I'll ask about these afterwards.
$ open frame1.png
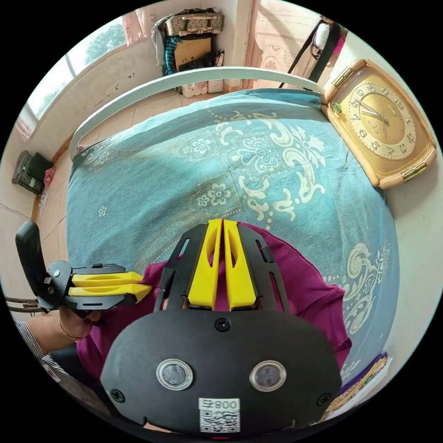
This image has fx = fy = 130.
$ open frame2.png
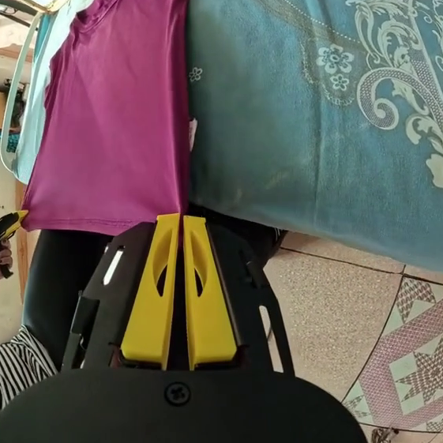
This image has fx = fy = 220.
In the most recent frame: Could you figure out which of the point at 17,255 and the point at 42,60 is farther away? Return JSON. {"answer": "point at 17,255"}
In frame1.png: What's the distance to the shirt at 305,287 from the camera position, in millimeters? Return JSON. {"answer_mm": 155}
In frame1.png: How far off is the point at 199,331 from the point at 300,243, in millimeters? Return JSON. {"answer_mm": 194}
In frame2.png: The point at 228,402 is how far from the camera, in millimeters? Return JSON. {"answer_mm": 43}
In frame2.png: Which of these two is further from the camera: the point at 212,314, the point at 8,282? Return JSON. {"answer": "point at 8,282"}
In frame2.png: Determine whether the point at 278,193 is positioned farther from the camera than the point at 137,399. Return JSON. {"answer": true}
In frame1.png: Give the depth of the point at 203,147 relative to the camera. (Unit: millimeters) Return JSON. {"answer_mm": 210}
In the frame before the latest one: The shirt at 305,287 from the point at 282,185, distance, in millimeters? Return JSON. {"answer_mm": 167}
